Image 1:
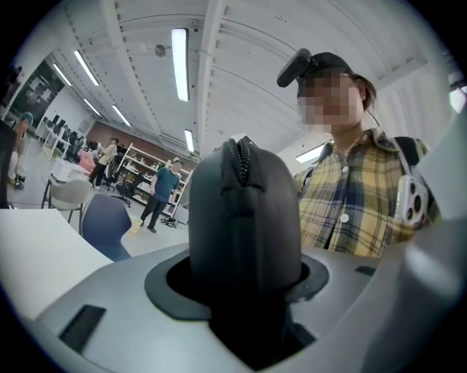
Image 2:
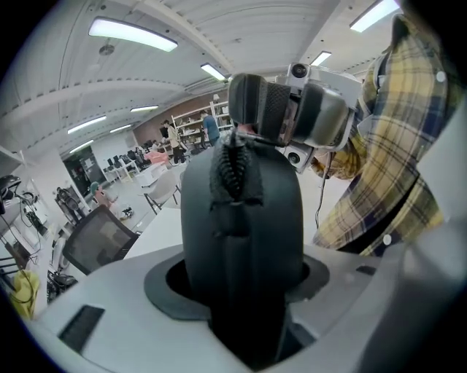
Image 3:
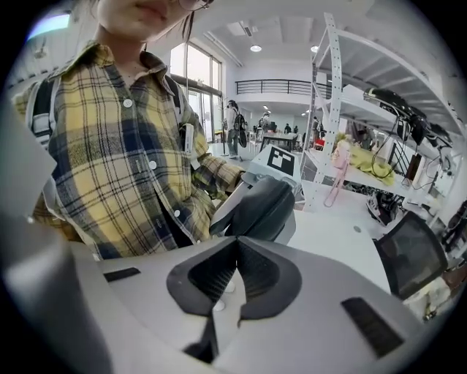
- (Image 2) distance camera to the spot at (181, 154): 376 cm
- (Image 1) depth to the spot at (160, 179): 201 cm
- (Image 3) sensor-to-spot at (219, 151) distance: 382 cm
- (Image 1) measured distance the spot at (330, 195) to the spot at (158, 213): 279 cm
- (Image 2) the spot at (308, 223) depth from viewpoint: 114 cm
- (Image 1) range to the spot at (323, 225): 22 cm
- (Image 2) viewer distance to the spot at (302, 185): 178 cm
